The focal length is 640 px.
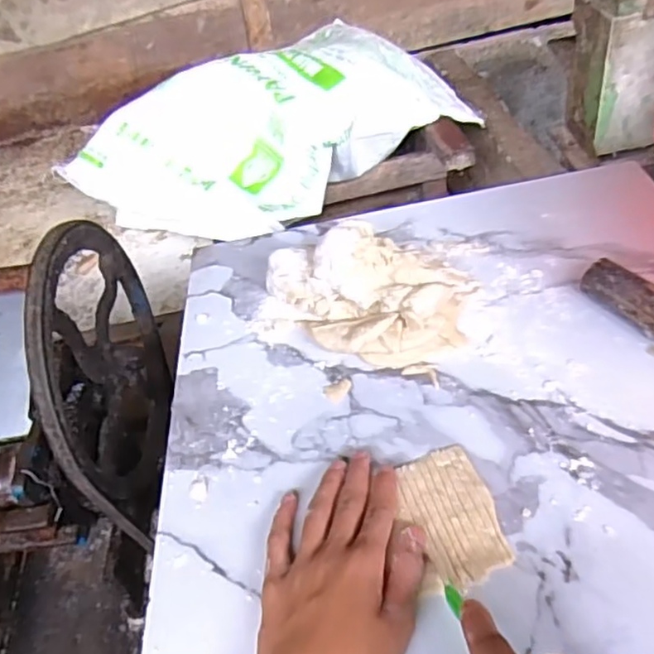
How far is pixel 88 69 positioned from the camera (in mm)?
1523

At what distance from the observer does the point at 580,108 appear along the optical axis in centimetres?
102.9

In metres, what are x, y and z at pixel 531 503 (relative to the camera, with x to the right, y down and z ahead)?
(0.136, 0.117, 0.414)

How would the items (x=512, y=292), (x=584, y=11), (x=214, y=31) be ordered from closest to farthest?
1. (x=512, y=292)
2. (x=584, y=11)
3. (x=214, y=31)

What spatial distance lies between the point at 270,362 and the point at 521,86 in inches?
56.55

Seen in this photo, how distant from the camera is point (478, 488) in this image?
1.401 feet

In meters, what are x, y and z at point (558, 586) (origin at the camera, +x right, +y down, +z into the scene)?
(0.138, 0.155, 0.371)

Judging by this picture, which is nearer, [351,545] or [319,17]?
[351,545]

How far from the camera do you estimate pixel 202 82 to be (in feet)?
3.745

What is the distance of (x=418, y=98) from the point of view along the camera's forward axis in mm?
1131

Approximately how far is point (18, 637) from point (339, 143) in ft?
2.801

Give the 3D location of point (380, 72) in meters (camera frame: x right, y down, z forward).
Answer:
(0.092, -0.437, 1.109)

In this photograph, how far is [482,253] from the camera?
2.024 feet

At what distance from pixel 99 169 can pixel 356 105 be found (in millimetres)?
454

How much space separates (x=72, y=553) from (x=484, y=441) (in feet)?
1.646

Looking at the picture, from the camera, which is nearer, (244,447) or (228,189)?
(244,447)

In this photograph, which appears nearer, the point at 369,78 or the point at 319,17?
the point at 369,78

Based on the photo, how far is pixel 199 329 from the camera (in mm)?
611

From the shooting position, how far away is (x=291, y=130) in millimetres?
1086

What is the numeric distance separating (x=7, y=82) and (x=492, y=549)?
158.4 centimetres

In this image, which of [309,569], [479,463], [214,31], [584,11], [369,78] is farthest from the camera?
[214,31]

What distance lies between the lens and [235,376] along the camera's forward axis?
55.6cm

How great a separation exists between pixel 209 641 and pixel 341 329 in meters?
0.261
